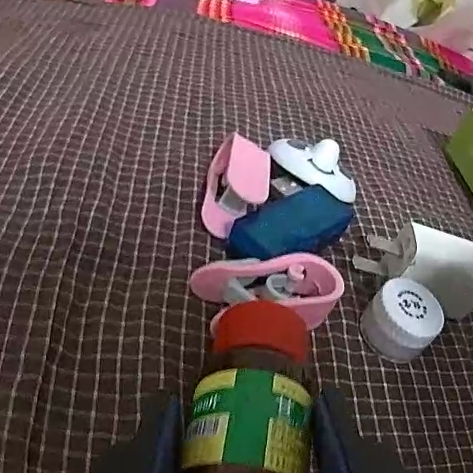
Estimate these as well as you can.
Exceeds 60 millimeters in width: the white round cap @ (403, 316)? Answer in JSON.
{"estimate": false}

